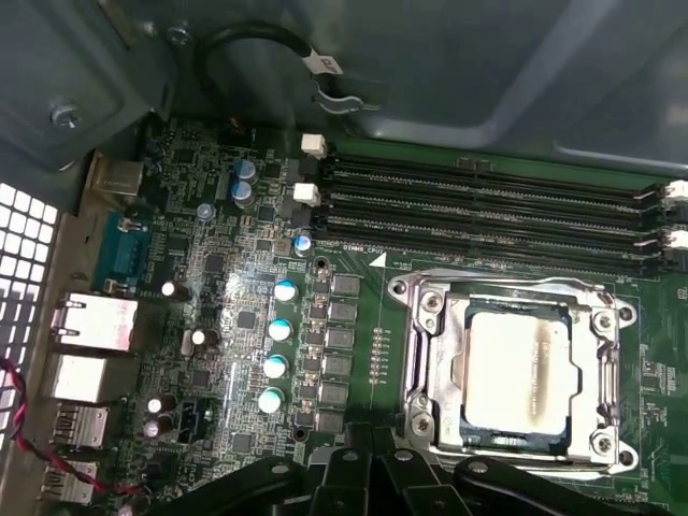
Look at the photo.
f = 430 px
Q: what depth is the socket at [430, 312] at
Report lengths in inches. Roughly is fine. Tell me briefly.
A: The distance from the camera to the socket at [430, 312] is 7 inches.
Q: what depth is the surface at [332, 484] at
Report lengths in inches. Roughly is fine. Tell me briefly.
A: The distance from the camera to the surface at [332, 484] is 4 inches.
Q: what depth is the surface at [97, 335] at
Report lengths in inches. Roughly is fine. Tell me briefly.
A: The distance from the camera to the surface at [97, 335] is 5 inches.
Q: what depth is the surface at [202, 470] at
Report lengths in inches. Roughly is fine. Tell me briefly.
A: The distance from the camera to the surface at [202, 470] is 6 inches.
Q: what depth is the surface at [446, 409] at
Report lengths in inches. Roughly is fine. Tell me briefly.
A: The distance from the camera to the surface at [446, 409] is 6 inches.
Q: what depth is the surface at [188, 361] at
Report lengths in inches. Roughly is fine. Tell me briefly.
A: The distance from the camera to the surface at [188, 361] is 7 inches.
